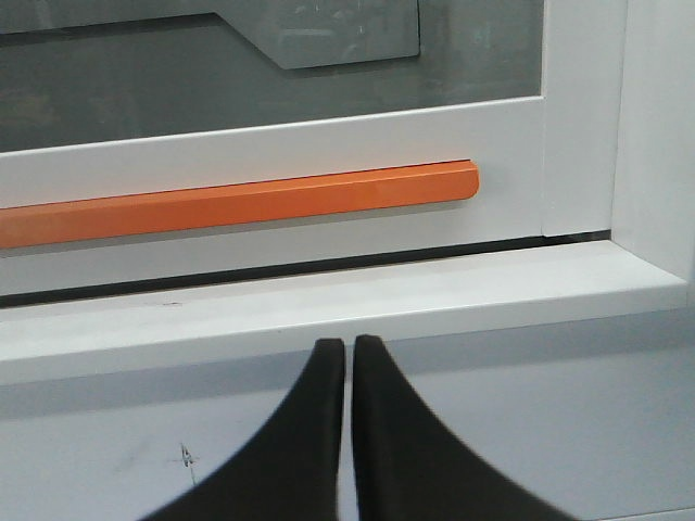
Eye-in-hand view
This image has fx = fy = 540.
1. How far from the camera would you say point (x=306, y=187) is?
14.1 inches.
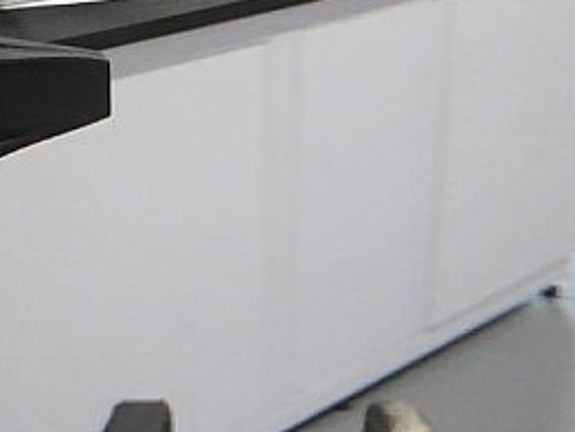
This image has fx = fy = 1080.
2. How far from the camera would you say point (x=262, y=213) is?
59.9 inches.
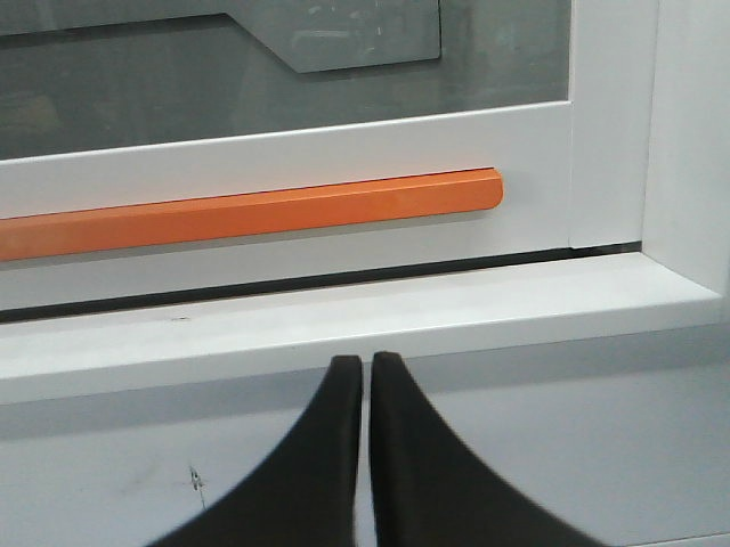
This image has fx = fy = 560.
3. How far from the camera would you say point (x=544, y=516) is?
2.6 inches.
